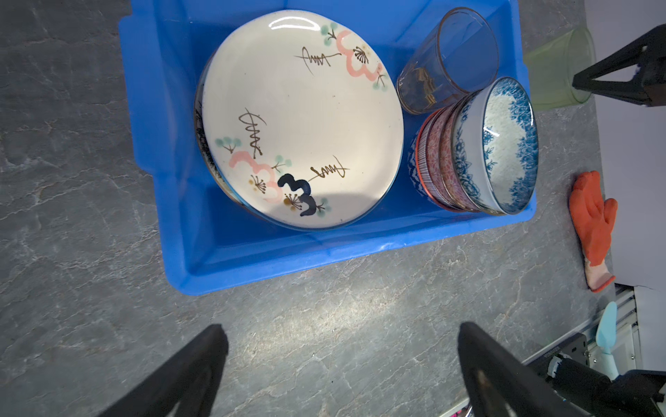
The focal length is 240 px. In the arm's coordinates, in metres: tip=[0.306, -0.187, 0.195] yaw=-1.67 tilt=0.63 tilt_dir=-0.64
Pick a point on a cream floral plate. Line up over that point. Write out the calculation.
Cream floral plate: at (301, 113)
Spot straight below the gripper: (277, 263)
Offset right in the picture ≈ 0.018 m
Offset up in the picture ≈ 0.149 m
Picture right, in the arm's axes = (cos(yaw), sin(yaw)) = (cos(-1.67), sin(-1.67)) = (-0.099, -0.995)
Picture up, in the arm's axes = (-sin(yaw), cos(yaw)) = (0.995, -0.099)
Move = offset right × picture right + offset up × picture up = 0.018 × (-0.099, -0.995) + 0.149 × (0.995, -0.099) = (0.146, -0.033) m
New position = tip + move = (0.306, -0.187) + (0.146, -0.033) = (0.452, -0.220) m
Distance to move = √(0.146² + (-0.033)²) = 0.150 m
Lined up before moving (within 0.02 m)? 0.150 ≥ 0.02, so no
